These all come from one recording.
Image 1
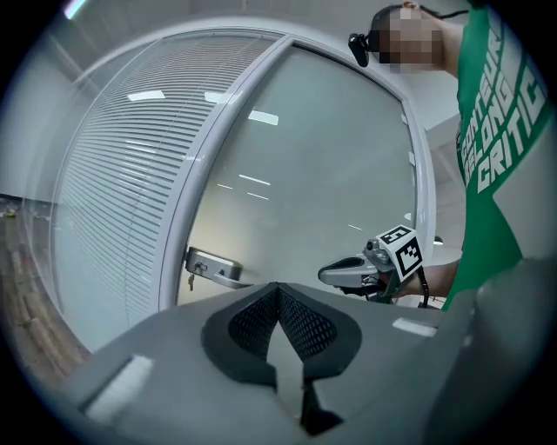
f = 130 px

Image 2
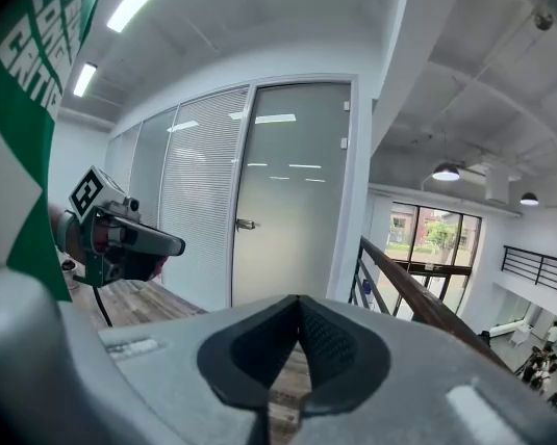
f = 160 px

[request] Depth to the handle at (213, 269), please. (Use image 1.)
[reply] 13.3 inches
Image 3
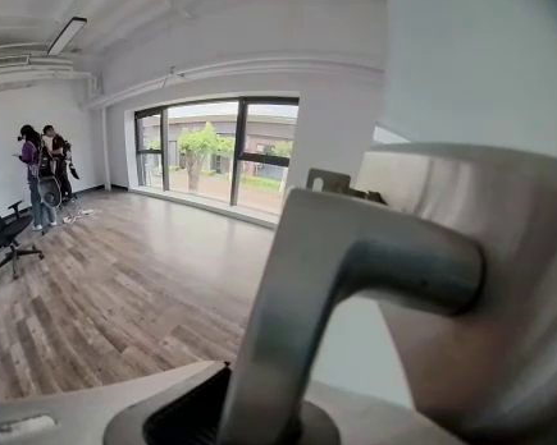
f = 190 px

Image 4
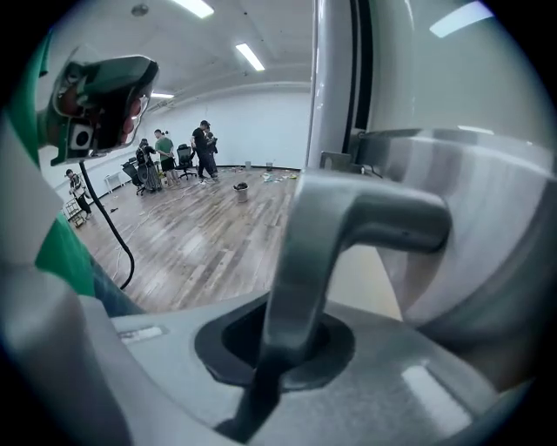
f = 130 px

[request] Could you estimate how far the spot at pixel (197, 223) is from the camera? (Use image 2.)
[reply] 57.7 inches
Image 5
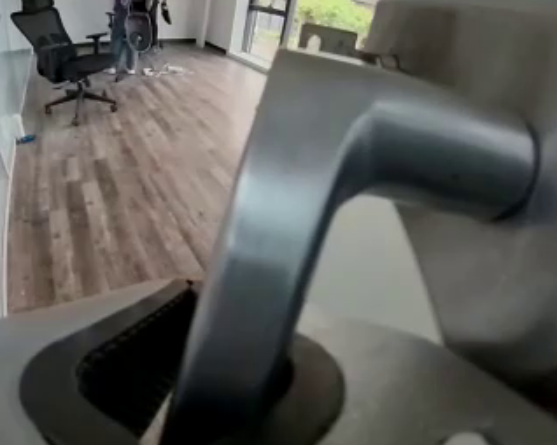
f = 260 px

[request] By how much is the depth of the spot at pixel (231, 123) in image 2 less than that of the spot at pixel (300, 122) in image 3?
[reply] 45.3 inches
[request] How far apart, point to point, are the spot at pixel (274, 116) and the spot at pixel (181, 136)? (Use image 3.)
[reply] 72.4 inches
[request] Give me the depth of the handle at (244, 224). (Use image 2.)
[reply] 51.8 inches
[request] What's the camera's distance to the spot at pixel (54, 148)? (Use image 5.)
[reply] 51.2 inches
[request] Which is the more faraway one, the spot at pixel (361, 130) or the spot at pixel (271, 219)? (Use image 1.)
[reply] the spot at pixel (361, 130)
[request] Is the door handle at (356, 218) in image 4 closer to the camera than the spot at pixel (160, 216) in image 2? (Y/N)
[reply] Y
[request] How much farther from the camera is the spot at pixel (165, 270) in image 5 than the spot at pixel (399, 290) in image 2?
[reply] 25.0 inches
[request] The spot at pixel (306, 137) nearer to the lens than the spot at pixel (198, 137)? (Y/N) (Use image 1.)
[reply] N
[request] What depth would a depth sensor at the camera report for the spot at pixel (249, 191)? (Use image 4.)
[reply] 102.6 inches
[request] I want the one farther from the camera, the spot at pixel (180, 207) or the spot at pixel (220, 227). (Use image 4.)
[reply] the spot at pixel (180, 207)
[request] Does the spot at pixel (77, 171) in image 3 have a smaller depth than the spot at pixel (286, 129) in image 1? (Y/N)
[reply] N
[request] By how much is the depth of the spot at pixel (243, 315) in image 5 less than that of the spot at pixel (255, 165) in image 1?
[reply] 11.7 inches
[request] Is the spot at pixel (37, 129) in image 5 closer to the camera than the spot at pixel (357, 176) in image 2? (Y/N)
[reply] N
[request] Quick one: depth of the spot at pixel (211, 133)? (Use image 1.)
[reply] 12.4 inches
